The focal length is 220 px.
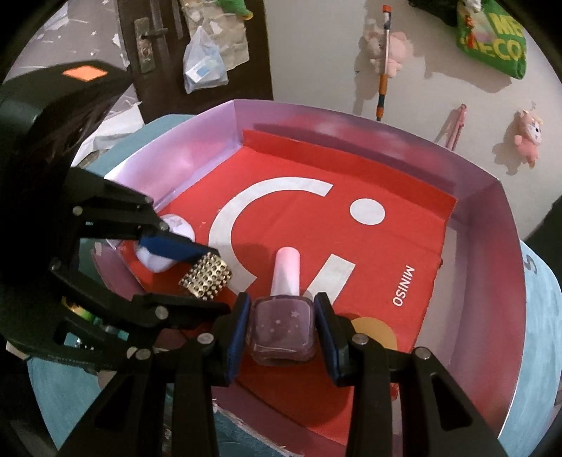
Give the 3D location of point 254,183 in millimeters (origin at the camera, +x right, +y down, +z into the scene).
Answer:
(-28, -63, 218)

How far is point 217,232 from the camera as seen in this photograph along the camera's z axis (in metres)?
0.181

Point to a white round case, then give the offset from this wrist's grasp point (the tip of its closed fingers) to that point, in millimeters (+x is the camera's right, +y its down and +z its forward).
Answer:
(164,262), offset (-88, -23, 15)

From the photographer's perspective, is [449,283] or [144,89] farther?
[144,89]

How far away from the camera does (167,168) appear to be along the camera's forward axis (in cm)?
20.2

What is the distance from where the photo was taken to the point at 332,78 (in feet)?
2.805

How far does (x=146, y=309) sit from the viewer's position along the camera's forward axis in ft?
0.279

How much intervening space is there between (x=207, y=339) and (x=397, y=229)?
0.164 m

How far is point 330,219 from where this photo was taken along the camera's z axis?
0.181 m

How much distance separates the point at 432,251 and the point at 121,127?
2.819 ft

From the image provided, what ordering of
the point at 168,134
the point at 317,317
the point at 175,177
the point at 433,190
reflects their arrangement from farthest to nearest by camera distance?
the point at 175,177, the point at 168,134, the point at 433,190, the point at 317,317

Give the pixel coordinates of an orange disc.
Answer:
[374, 332]

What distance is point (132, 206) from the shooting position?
0.395ft

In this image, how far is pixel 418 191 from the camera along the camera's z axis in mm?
166

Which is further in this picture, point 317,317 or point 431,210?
point 431,210

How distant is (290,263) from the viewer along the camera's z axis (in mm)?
137

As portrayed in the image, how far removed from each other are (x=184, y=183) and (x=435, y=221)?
268 millimetres

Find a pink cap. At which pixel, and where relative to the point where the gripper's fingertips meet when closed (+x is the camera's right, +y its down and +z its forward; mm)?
[286, 271], offset (2, -20, 2)

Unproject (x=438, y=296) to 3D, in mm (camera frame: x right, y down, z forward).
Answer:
(120, 40, 129)

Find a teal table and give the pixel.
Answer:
[541,316]

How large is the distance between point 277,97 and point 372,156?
127.3cm

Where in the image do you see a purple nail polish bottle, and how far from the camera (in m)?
(281,329), 0.101 m
